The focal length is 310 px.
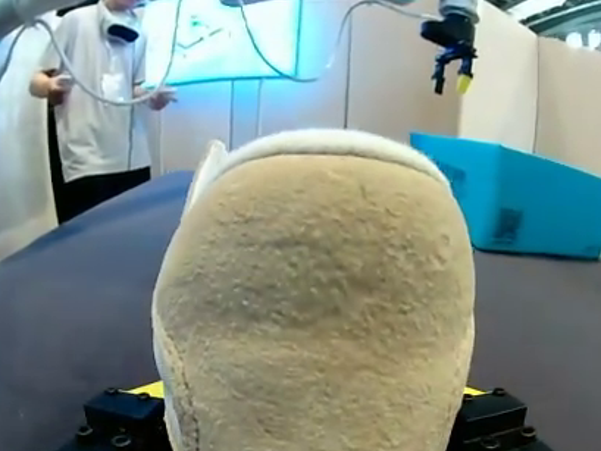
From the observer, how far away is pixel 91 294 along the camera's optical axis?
0.23 metres

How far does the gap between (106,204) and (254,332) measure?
1.999ft

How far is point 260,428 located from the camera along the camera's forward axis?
4.8cm

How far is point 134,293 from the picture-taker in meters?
0.23

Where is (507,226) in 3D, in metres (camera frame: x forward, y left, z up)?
(0.346, -0.275, 0.006)

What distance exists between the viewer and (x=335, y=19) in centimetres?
165.7

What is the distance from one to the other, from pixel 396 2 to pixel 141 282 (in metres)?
0.82

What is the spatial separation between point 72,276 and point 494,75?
203.5 centimetres

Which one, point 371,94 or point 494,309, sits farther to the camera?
point 371,94

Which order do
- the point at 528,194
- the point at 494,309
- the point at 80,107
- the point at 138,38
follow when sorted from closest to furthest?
the point at 494,309, the point at 528,194, the point at 80,107, the point at 138,38

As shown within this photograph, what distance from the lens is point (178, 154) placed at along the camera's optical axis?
184.8 cm

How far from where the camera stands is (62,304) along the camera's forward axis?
8.06 inches

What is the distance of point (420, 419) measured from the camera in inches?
1.99

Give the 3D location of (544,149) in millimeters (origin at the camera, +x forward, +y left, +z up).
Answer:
(1607, -1666, 590)

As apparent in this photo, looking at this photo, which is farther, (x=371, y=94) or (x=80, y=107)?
(x=371, y=94)

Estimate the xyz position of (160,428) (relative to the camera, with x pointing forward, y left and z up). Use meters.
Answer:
(0.067, 0.040, -0.056)

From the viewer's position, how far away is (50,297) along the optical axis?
0.696ft

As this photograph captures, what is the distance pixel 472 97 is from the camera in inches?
56.11

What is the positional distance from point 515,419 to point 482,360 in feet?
0.43

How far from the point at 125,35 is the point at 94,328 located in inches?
45.46

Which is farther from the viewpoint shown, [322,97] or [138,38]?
[322,97]

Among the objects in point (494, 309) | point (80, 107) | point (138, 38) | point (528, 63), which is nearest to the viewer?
point (494, 309)

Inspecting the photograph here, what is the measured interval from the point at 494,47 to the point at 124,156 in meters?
1.99
